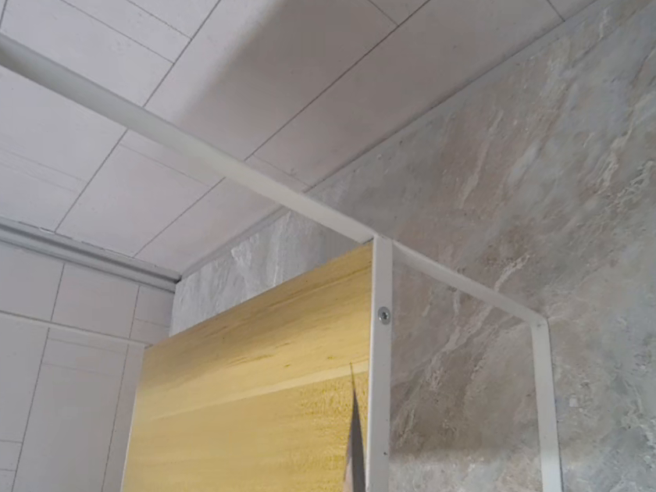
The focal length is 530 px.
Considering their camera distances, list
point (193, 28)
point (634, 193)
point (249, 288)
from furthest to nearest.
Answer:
point (249, 288) > point (193, 28) > point (634, 193)

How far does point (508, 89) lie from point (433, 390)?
232 mm

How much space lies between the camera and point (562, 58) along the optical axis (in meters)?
0.393

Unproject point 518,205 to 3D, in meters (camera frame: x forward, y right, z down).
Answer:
(0.385, 0.141, -0.026)

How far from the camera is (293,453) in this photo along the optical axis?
0.252m

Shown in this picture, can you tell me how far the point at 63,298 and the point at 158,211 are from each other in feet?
0.757

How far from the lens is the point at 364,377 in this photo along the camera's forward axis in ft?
0.741

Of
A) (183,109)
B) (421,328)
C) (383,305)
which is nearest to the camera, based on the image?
(383,305)

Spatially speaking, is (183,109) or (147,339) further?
(147,339)

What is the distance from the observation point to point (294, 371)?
27.2 cm

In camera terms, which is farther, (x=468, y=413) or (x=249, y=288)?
(x=249, y=288)

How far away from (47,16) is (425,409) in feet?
1.444

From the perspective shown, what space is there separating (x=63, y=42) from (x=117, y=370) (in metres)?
0.518

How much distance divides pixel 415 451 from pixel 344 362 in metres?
0.196

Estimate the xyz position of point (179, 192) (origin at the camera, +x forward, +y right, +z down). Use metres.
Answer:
(0.711, -0.194, -0.060)

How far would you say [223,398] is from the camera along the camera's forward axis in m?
0.325

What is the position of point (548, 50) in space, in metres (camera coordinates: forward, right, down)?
(0.406, 0.169, -0.136)

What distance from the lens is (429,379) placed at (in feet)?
1.329

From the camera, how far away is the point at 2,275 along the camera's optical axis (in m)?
0.809

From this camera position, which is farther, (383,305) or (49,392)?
(49,392)

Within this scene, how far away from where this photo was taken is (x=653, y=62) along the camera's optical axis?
335mm

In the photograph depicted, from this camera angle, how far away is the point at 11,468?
0.747 m

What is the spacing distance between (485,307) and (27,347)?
2.331 feet
